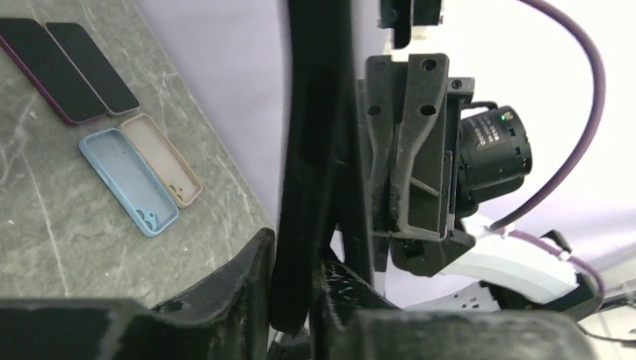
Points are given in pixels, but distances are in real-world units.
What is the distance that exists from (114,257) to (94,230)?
0.039 metres

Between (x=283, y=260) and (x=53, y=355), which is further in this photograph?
(x=283, y=260)

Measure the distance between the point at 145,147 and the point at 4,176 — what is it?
0.205 meters

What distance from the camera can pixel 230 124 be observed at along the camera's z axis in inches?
31.83

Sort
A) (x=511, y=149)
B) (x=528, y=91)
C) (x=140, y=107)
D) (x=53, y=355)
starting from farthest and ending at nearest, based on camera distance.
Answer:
(x=528, y=91)
(x=140, y=107)
(x=511, y=149)
(x=53, y=355)

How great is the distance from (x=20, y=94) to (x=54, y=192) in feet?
0.412

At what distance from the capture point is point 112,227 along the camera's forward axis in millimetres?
452

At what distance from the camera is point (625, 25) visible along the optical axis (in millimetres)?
644

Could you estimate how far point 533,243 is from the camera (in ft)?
1.383

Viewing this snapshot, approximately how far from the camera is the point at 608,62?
66.8cm

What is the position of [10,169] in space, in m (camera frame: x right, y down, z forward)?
(-0.316, -0.011, 0.377)

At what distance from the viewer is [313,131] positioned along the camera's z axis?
9.1 centimetres

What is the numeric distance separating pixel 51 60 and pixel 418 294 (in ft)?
2.591

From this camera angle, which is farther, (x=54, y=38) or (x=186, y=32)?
(x=186, y=32)

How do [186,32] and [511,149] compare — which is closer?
[511,149]

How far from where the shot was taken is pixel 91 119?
49.2 cm

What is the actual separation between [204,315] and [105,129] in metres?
0.530

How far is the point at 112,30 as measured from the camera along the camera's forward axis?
0.623 meters

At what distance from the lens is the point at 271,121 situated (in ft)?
2.591

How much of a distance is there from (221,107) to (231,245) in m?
0.315

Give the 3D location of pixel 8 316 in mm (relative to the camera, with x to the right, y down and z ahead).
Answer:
(-29, 13, 34)

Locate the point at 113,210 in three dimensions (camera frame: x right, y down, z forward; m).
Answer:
(-0.256, 0.038, 0.466)

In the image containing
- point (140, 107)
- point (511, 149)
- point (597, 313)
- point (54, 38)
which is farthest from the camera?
point (597, 313)
